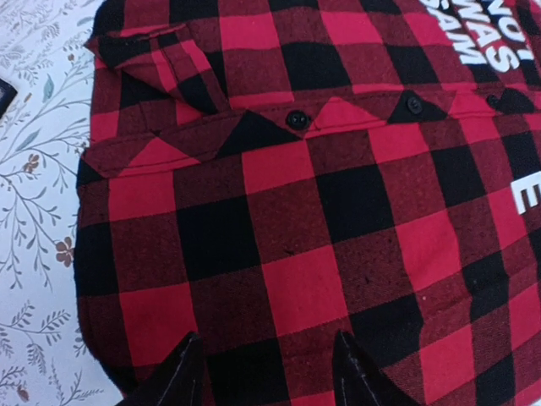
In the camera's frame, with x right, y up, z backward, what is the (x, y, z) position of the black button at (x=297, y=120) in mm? (18, 46, -164)
